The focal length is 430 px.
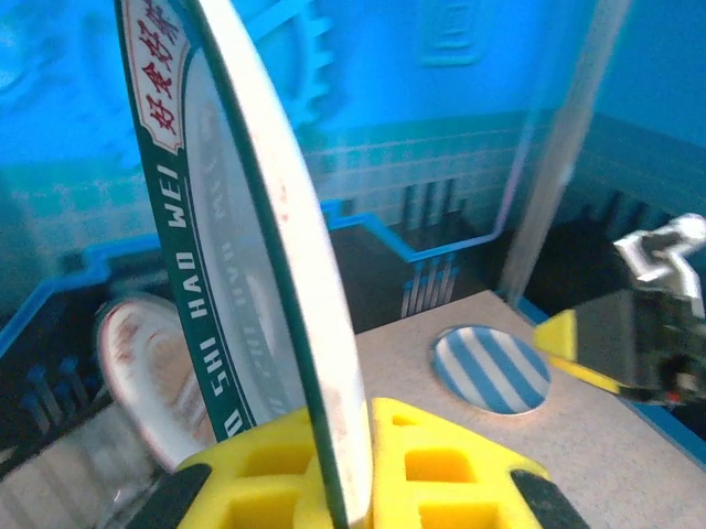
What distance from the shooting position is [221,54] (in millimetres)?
54

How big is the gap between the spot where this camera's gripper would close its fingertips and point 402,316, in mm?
781

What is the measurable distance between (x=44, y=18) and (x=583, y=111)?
2.465ft

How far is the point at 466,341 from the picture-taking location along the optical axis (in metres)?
0.820

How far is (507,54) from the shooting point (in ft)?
2.090

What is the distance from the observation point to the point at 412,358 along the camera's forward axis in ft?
2.568

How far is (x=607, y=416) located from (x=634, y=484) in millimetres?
115

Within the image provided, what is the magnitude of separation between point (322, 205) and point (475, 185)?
0.981ft

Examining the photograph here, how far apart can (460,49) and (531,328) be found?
0.554 m

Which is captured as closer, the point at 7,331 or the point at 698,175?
the point at 7,331

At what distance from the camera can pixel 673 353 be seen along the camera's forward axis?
0.266 metres

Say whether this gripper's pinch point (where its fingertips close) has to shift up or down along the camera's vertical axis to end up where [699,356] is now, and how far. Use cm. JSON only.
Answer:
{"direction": "down", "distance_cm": 2.4}

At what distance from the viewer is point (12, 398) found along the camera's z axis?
552 millimetres

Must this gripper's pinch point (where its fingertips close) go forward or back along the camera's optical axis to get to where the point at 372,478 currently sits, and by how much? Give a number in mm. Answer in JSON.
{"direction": "back", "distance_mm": 33}

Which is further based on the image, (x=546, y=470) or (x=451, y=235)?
(x=451, y=235)

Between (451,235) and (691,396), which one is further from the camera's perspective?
(451,235)

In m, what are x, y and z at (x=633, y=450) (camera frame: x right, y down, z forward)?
(0.435, 0.289, 0.658)

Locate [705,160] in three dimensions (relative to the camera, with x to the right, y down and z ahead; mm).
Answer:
(500, -147, 603)

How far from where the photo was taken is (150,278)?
0.558 meters

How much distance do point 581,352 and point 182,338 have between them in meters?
0.282

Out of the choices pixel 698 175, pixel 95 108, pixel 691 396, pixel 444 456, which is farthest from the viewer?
pixel 698 175

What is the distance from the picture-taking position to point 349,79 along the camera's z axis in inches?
21.34

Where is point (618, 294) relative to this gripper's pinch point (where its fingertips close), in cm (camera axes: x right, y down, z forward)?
(16.9, -1.4, 18.1)

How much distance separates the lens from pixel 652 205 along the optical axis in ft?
2.230

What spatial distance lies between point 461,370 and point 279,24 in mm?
602

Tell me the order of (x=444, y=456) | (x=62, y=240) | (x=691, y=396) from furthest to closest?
(x=62, y=240), (x=691, y=396), (x=444, y=456)

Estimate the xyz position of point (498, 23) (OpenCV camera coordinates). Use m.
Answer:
(0.204, -0.338, 0.599)
